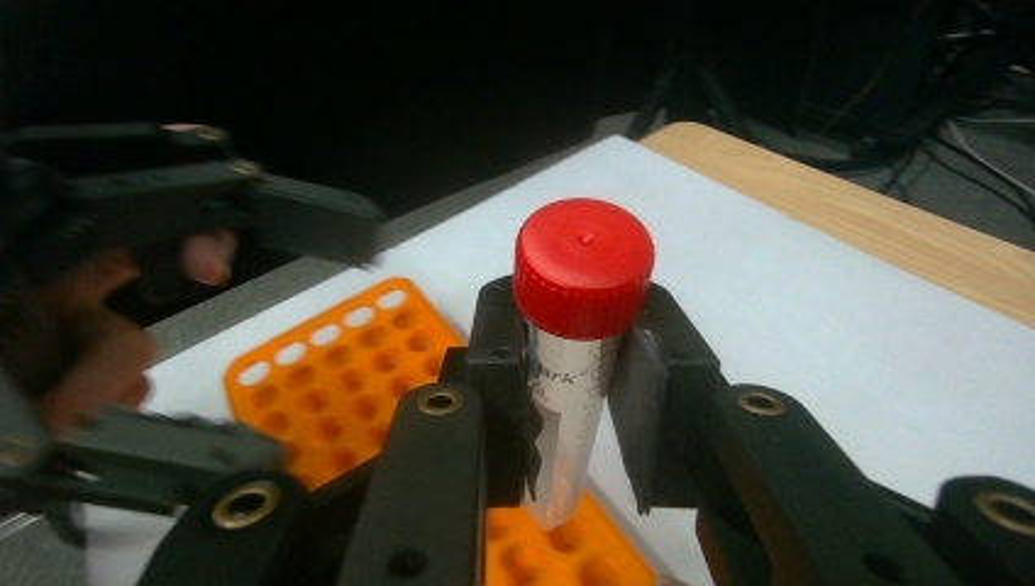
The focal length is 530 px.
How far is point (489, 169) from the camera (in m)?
1.32
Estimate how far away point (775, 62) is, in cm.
134.4
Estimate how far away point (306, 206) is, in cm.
16.5
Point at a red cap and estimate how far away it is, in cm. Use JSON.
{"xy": [584, 262], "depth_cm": 6.9}
